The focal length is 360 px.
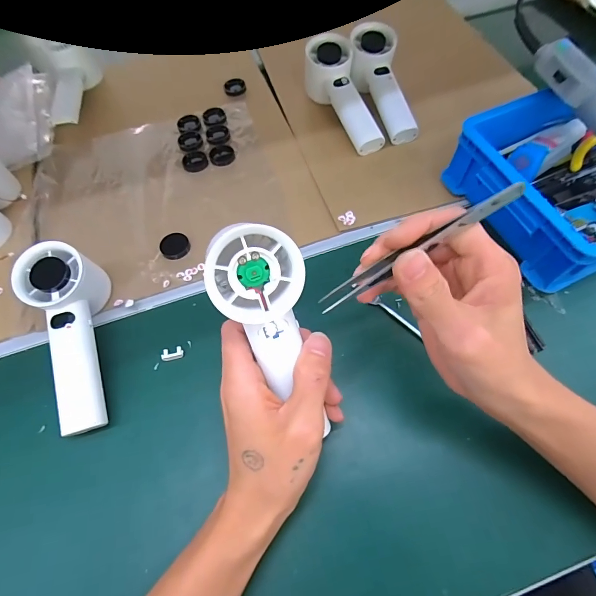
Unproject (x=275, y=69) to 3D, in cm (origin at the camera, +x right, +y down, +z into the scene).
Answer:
(-3.3, -32.7, 51.5)

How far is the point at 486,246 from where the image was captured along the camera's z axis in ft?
0.671

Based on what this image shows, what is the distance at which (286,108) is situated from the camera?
1.553ft

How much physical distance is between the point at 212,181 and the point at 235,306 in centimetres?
25.6

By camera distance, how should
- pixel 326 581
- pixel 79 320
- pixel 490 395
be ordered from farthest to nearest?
pixel 79 320
pixel 326 581
pixel 490 395

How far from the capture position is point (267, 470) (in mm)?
218

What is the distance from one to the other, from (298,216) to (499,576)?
1.109 ft

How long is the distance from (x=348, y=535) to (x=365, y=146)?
0.380 metres

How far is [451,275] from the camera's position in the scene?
227mm

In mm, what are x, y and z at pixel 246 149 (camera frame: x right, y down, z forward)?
(-63, -182, 441)

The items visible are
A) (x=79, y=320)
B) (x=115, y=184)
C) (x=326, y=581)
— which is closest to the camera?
(x=326, y=581)

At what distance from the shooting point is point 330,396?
26.1 cm

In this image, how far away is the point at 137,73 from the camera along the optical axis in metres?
0.509

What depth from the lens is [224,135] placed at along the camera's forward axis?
0.453 metres

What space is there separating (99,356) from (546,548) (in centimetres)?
36.7

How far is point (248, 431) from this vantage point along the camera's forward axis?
0.221 meters

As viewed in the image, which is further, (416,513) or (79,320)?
(79,320)

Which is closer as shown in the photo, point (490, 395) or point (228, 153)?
point (490, 395)

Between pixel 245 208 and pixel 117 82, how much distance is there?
0.982 ft

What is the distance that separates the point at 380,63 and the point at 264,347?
393 millimetres

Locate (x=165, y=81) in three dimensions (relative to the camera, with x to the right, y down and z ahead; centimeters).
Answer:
(-18.4, -30.0, 50.1)

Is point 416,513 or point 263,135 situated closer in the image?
point 416,513

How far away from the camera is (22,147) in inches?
17.05
